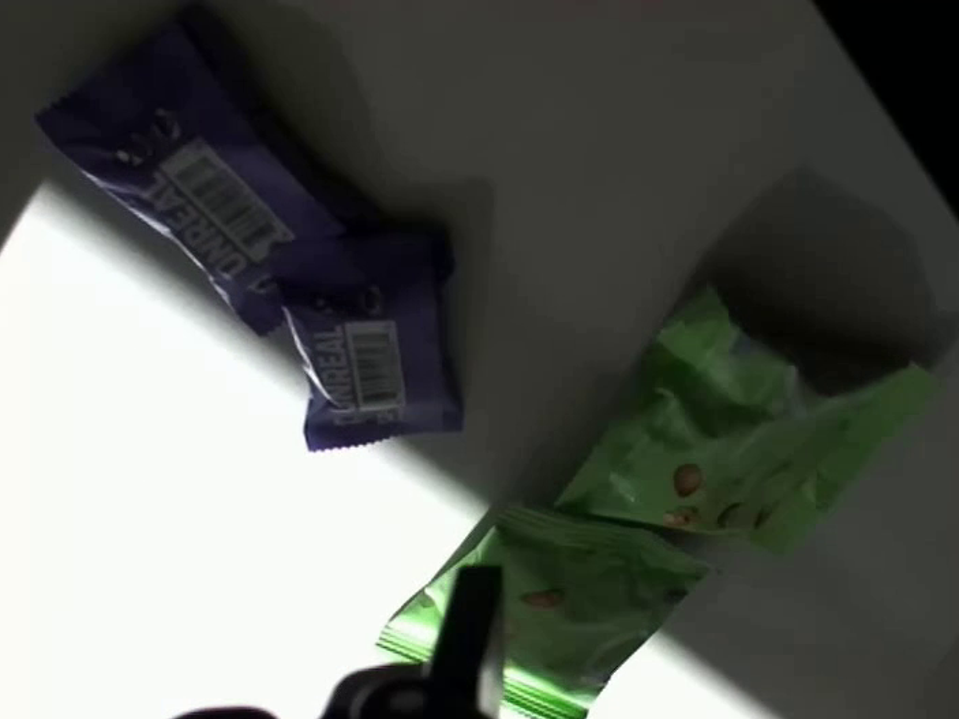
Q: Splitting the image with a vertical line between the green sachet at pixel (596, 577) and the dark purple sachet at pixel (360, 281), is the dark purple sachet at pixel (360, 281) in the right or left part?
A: left
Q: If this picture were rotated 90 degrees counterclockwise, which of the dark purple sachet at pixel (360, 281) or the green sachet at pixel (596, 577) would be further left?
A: the dark purple sachet
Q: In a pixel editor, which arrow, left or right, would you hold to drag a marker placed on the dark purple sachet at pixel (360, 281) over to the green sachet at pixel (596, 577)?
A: right
